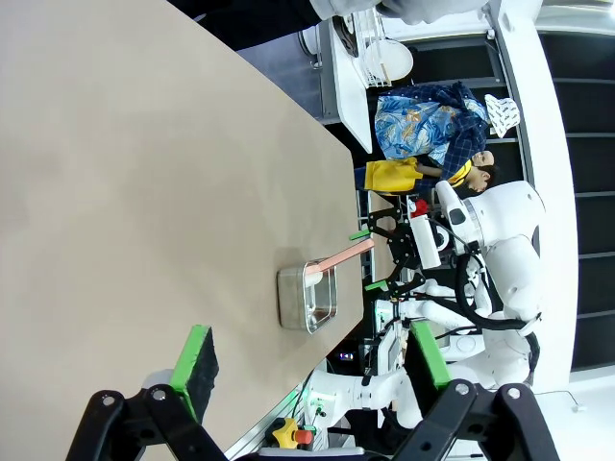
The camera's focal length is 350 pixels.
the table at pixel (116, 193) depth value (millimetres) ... 295
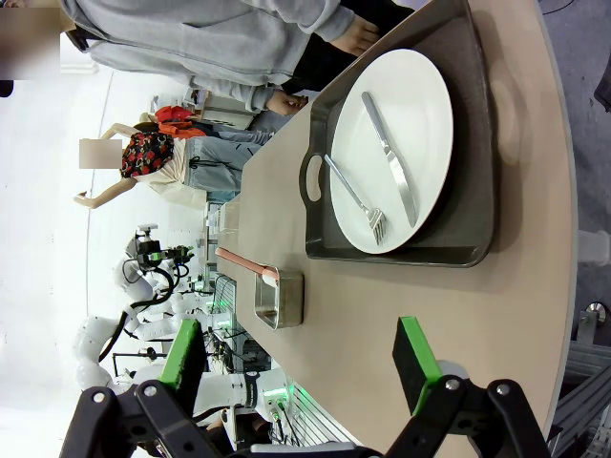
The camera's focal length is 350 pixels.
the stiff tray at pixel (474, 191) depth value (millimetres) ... 301
